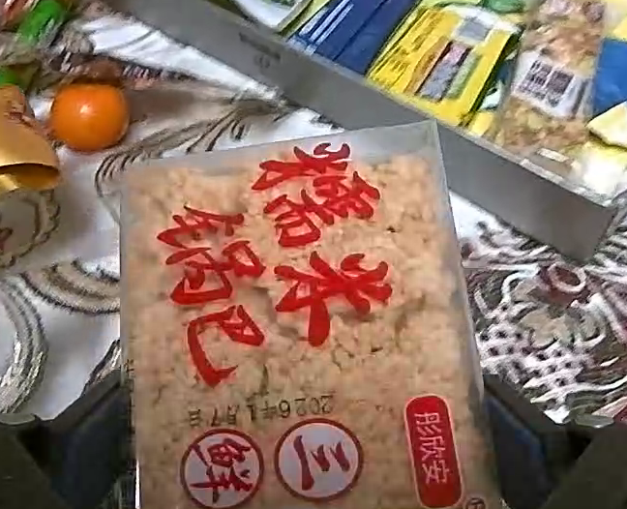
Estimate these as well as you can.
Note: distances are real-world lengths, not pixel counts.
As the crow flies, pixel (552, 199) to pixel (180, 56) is 0.188 m.
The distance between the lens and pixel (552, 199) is 0.259 m.
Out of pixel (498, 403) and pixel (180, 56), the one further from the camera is pixel (180, 56).
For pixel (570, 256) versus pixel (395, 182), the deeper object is pixel (570, 256).
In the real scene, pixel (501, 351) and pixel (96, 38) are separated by 0.250 m, point to point.
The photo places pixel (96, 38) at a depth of 0.340 m.
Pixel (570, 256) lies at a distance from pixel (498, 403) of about 0.160 m.
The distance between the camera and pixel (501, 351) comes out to 0.215 m.
